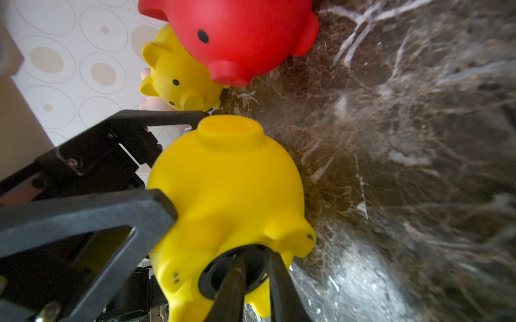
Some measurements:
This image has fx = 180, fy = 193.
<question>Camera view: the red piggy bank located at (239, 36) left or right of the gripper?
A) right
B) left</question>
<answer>B</answer>
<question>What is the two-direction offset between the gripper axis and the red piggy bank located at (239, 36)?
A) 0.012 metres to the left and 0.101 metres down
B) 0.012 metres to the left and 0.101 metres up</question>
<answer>B</answer>
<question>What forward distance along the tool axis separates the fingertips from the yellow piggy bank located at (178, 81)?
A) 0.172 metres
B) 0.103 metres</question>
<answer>A</answer>
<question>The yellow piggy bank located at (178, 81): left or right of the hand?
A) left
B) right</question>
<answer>A</answer>
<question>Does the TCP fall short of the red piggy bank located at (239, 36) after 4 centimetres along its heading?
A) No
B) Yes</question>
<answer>B</answer>
